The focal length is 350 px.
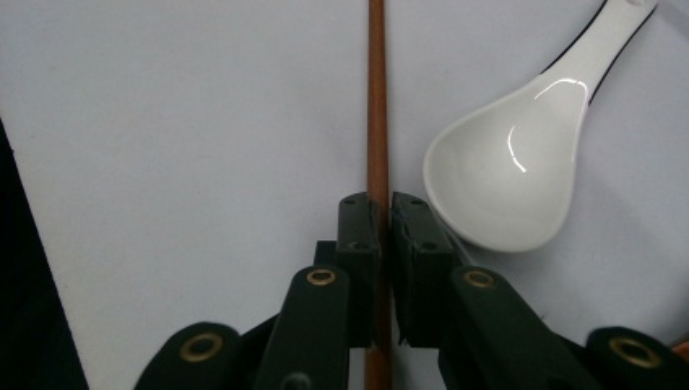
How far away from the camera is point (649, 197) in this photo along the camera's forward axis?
0.113 metres

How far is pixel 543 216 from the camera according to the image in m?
0.097

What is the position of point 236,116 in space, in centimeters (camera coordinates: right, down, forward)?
(-3.9, -2.9, 12.9)

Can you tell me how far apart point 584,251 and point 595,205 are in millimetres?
16

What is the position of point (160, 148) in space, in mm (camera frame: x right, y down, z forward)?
(-66, -17, 126)

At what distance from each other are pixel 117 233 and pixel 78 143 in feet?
0.132

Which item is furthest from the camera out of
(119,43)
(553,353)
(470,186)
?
(119,43)

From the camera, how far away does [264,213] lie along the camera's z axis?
11.6 cm

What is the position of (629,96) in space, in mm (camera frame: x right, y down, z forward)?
(103, -35, 126)

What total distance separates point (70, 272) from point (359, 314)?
0.327 ft

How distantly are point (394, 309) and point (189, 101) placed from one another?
10.5 cm

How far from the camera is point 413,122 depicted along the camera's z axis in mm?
125

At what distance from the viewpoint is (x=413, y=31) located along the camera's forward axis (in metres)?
0.139

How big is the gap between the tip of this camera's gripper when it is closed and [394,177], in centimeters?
1.4

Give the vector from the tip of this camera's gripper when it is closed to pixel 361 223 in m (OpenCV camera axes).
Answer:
(-0.005, 0.000, -0.031)

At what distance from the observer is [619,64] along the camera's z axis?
0.429 feet

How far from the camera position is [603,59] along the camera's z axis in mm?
117

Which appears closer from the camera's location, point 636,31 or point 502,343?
point 502,343

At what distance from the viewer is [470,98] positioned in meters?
0.128

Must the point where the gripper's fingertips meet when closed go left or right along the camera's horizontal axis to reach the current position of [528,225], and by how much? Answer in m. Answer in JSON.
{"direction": "right", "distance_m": 0.041}

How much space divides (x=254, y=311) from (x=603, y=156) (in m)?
0.125

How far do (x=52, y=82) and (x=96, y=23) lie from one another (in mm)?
31

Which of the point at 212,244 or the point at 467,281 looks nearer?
the point at 467,281

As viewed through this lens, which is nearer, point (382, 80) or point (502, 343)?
point (502, 343)

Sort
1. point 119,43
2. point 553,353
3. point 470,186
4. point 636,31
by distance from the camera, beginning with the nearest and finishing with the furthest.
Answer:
1. point 553,353
2. point 470,186
3. point 636,31
4. point 119,43

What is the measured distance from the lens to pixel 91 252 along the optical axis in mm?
114

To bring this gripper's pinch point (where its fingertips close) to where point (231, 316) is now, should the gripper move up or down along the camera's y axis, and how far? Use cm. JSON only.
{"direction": "down", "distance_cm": 3.0}
